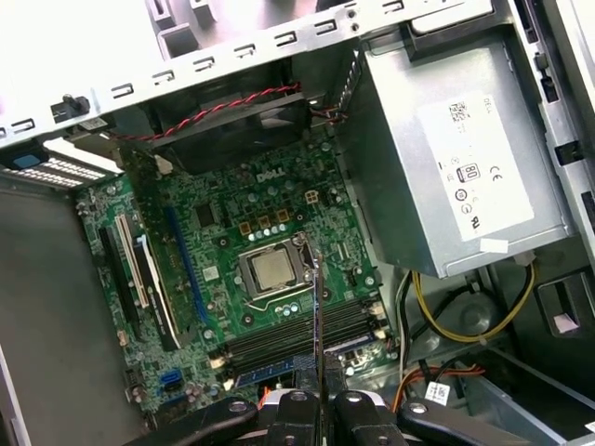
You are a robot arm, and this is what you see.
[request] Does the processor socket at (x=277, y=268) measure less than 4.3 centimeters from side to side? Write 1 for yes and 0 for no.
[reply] 0
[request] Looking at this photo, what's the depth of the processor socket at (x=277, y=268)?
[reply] It's about 337 millimeters away.
